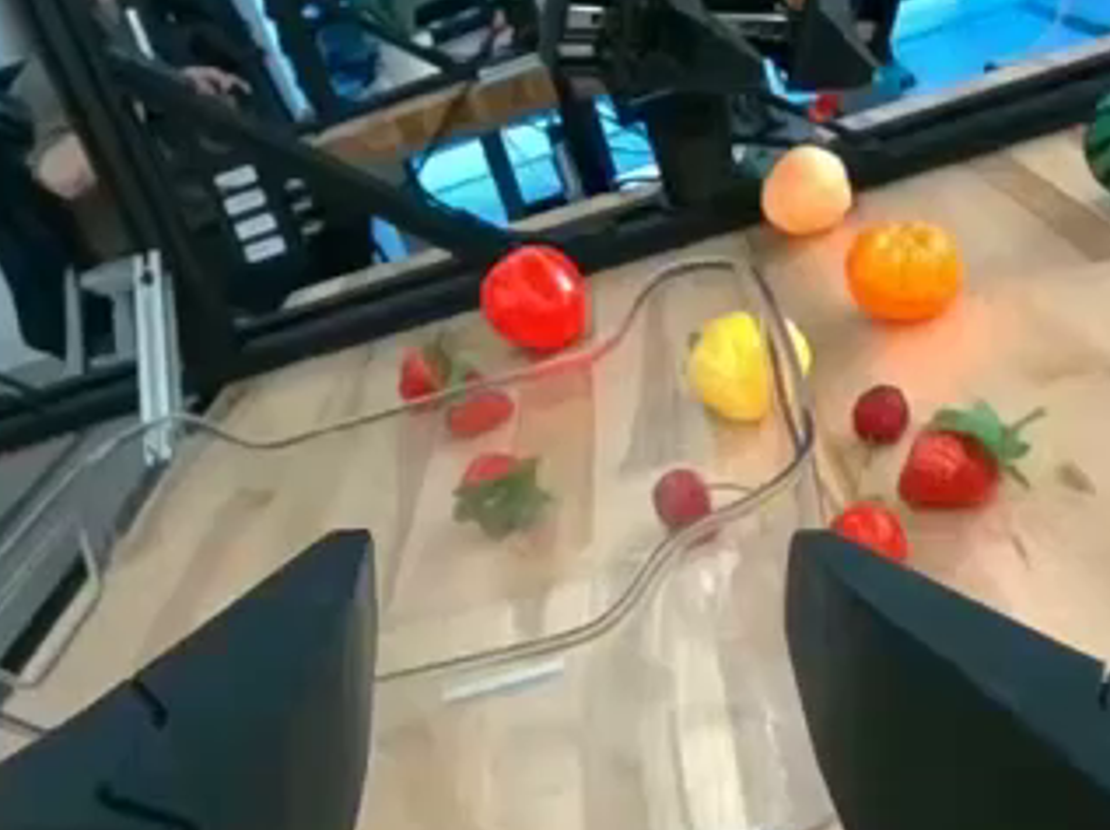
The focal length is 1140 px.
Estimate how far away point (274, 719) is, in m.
0.07
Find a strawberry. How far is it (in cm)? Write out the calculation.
Pixel: (971, 446)
Endpoints: (908, 455), (1024, 455)
Apparent size = 1024 - 908 = 116 px
Physical size ≈ 4.1 cm
Distance from the camera = focal length · physical size / apparent size = 1140 · 4.1 / 116 = 40.3 cm
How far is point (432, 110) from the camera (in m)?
1.64
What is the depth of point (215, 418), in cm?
75.0
